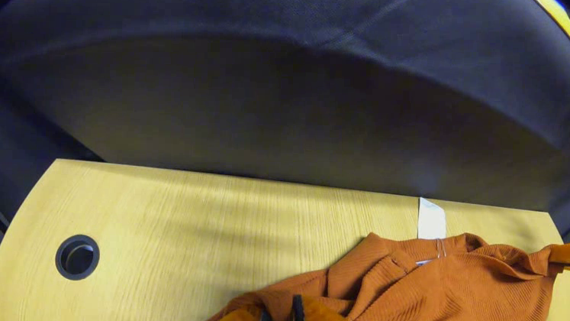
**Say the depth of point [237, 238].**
241 mm.

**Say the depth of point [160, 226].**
240 mm.

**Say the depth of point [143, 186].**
281 mm.

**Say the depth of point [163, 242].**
224 mm.

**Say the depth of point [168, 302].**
170 mm.

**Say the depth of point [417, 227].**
277 mm.

